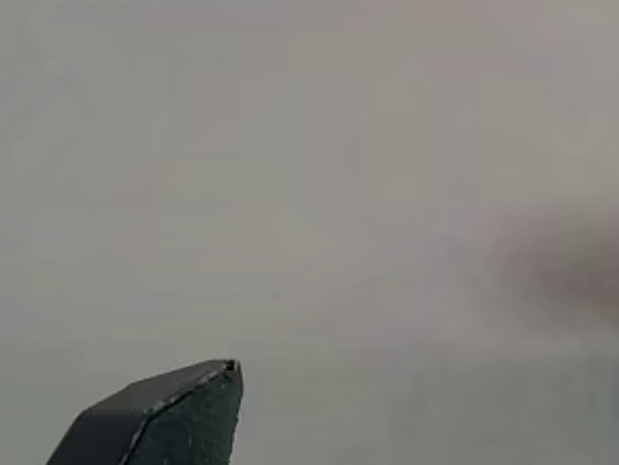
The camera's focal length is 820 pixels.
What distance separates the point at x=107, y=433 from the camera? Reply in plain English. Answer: It's about 3.0 inches away.
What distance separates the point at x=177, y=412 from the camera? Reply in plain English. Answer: It's about 3.3 inches away.
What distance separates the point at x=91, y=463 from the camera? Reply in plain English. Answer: It's about 2.8 inches away.
